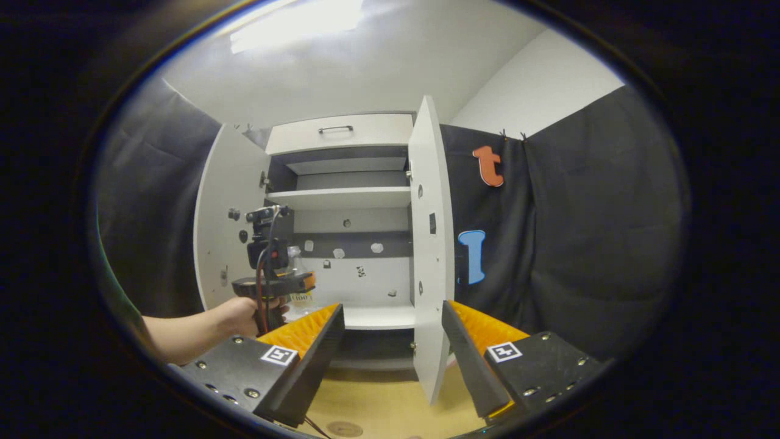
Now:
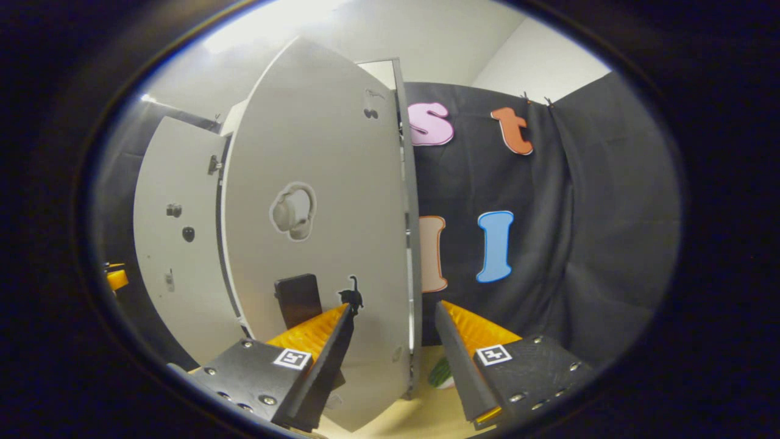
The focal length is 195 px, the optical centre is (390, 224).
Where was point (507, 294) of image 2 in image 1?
[482, 297]
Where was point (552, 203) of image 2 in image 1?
[517, 224]
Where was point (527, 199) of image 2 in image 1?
[496, 221]
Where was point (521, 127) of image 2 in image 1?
[496, 162]
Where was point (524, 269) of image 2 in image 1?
[494, 276]
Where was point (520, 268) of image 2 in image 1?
[491, 275]
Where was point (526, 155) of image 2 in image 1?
[498, 186]
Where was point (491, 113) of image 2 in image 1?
[473, 152]
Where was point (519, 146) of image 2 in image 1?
[492, 179]
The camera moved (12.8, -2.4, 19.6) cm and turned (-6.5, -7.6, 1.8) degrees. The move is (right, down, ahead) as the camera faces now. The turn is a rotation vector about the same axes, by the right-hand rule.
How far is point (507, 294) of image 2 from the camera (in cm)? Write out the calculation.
In image 1: (482, 297)
Lens distortion: too large to triangulate
Estimated depth ≈ 66.3 cm
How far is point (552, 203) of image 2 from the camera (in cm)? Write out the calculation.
In image 1: (517, 224)
Lens distortion: too large to triangulate
Estimated depth ≈ 61.7 cm
